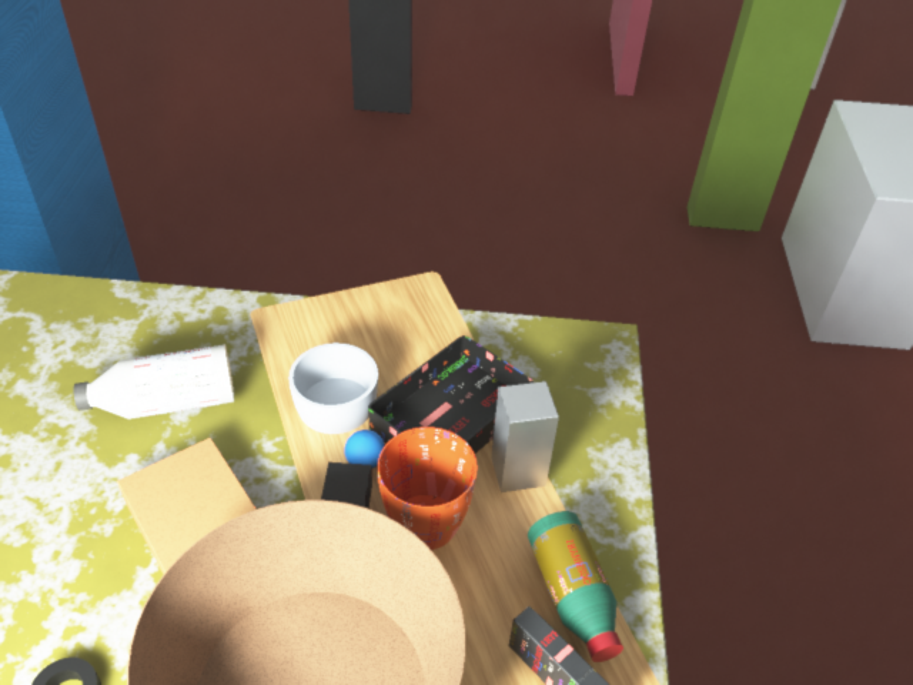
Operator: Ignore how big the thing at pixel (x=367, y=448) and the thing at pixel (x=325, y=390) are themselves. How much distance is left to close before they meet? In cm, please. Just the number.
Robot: 2
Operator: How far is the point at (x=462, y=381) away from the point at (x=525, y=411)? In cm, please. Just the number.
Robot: 19
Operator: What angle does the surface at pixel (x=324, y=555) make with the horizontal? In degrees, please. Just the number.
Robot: 72
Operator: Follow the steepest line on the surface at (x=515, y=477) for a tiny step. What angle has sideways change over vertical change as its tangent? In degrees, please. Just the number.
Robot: 0
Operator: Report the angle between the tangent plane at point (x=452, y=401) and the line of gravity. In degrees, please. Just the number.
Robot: 90
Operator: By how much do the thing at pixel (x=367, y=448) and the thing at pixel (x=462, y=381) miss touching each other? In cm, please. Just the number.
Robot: 1
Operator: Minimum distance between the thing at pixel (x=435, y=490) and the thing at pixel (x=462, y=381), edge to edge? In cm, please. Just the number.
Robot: 1
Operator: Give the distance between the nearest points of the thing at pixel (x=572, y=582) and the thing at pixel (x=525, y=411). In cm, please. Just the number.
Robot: 6
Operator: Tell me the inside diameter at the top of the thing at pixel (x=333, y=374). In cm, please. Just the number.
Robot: 9
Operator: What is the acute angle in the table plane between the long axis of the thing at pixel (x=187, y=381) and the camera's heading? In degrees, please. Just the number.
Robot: 73
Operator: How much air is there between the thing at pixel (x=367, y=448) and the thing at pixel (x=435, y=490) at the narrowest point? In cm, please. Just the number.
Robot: 4
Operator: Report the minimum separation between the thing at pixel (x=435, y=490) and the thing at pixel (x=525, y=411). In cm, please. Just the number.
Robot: 4
